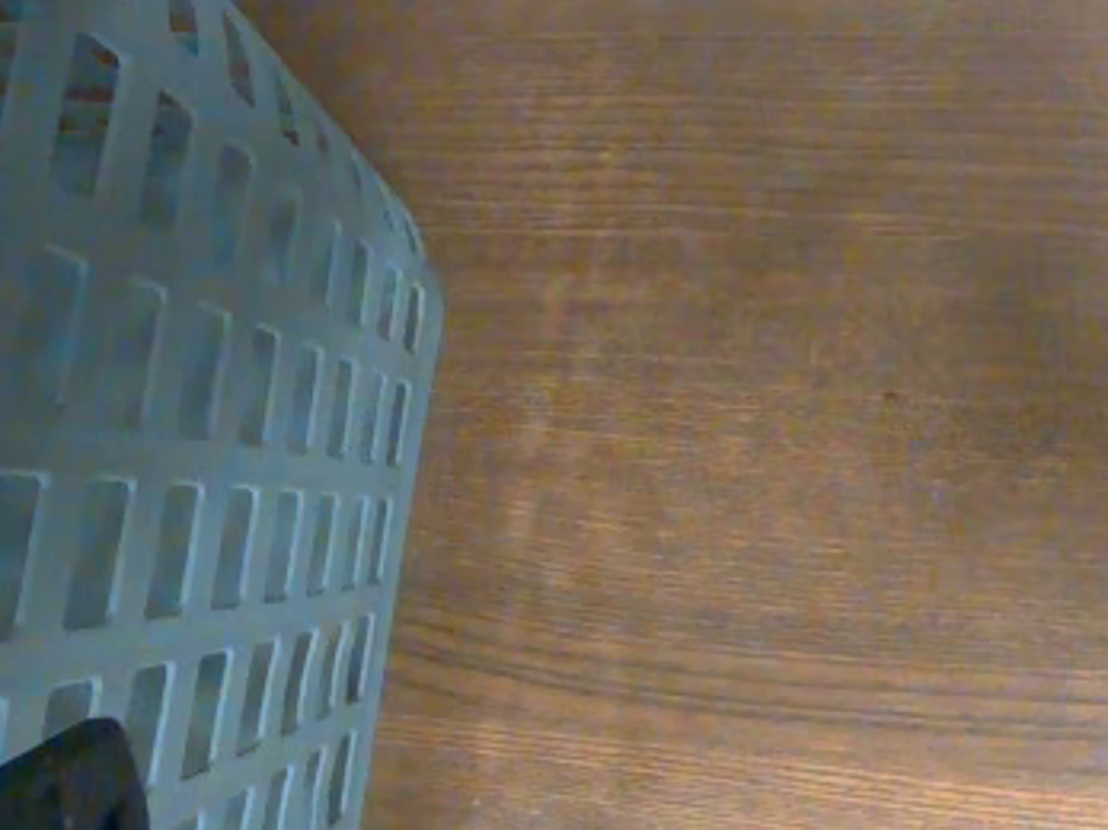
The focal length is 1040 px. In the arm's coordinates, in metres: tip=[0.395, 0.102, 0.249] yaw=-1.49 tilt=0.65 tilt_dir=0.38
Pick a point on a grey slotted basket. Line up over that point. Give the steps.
Grey slotted basket: pixel (52, 525)
Spot straight below the gripper: (824, 629)
Offset right in the image ≈ -0.115 m
Offset up in the image ≈ 0.024 m
Image right, in the arm's axes = (cos(yaw), sin(yaw)) = (cos(-1.49), sin(-1.49)) = (0.081, -0.997)
Image up, in the arm's axes = (-sin(yaw), cos(yaw)) = (0.997, 0.081)
Move = offset right × image right + offset up × image up = -0.115 × (0.081, -0.997) + 0.024 × (0.997, 0.081) = (0.015, 0.117) m
New position = tip + move = (0.395, 0.102) + (0.015, 0.117) = (0.410, 0.219) m
Length of the move = √(0.015² + 0.117²) = 0.118 m
Lined up to begin with (within 0.02 m)? 0.118 ≥ 0.02, so no
